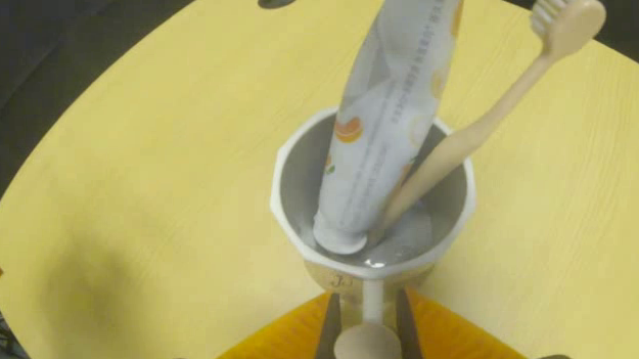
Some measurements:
Any idea how far point (x=169, y=61) is from point (x=320, y=304), in millimetres? Digits only. 355
please estimate depth for point (x=169, y=61)
[millimetres] Digits only. 350
How far does the camera sit from point (x=108, y=342), in millimetres? Digits only. 207
What depth would a depth sensor at the camera report for point (x=504, y=218), in millimetres? Digits only. 199
distance camera point (x=308, y=323)
[millimetres] Digits only. 118
Point (x=320, y=304) or point (x=210, y=18): which one is nearer the camera? point (x=320, y=304)
